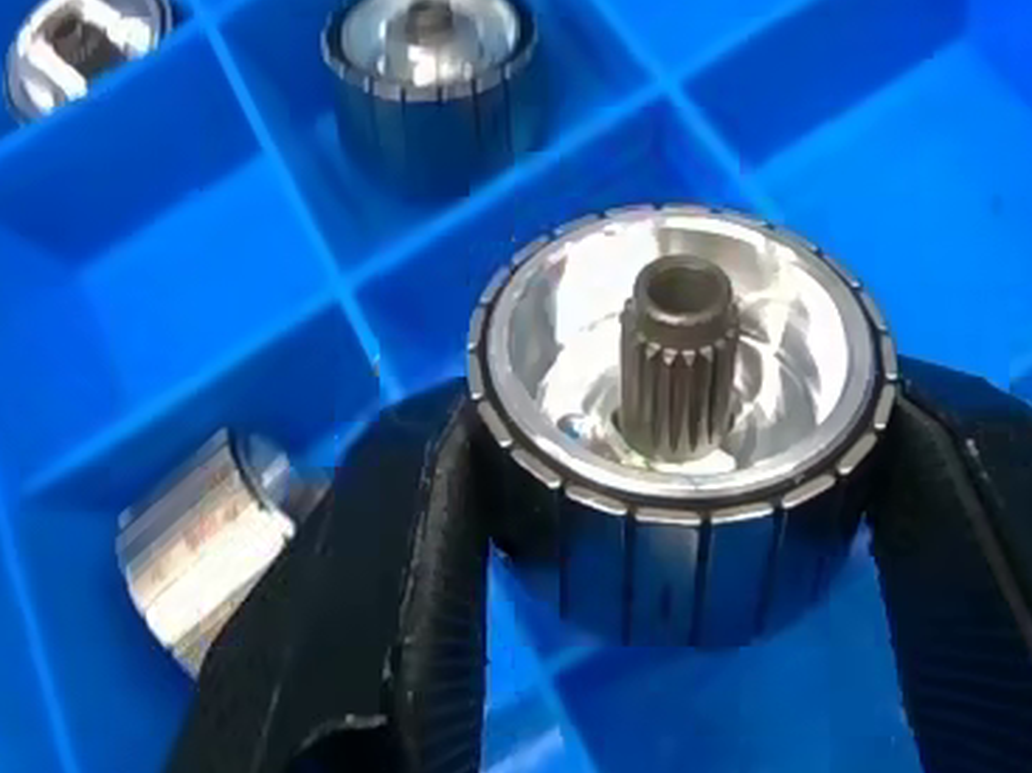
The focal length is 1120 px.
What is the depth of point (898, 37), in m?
0.166
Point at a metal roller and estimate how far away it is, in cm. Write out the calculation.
Position in the image: (679, 425)
Endpoints: (681, 206), (681, 642)
Size in pixels = 642 - 206 = 436 px
True size ≈ 3.9 cm
Distance = focal length * true size / size in pixels = 1120 * 3.9 / 436 = 10.0 cm
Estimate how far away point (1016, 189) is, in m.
0.163
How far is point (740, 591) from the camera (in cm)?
9.3
